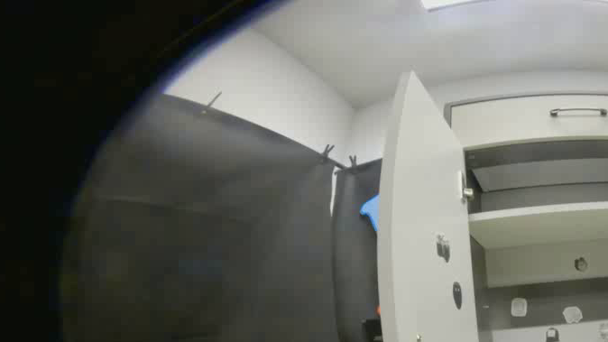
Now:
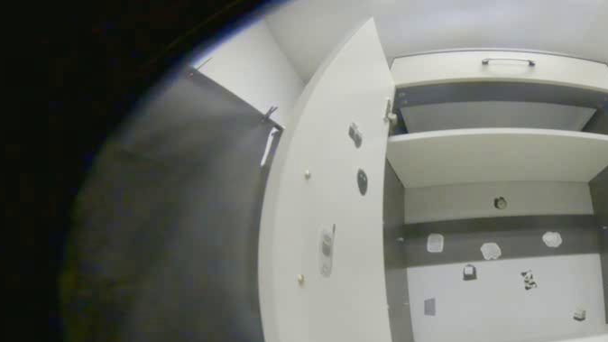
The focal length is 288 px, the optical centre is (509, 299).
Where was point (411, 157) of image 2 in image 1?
[491, 226]
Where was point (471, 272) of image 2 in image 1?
[553, 335]
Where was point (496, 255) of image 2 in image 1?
[578, 319]
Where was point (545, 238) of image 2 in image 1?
out of view
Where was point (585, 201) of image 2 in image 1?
out of view
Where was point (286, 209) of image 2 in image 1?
out of view
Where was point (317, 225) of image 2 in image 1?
out of view
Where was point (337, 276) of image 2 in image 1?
out of view
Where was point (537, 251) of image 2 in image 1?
out of view
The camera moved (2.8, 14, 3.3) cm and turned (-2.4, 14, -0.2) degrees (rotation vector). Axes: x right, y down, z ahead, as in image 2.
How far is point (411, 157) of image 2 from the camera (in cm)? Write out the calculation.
Same point in image 1: (491, 226)
Lens distortion: too large to triangulate
Depth ≈ 47.6 cm
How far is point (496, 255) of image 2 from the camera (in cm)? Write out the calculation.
Same point in image 1: (578, 319)
Lens distortion: too large to triangulate
Depth ≈ 67.5 cm
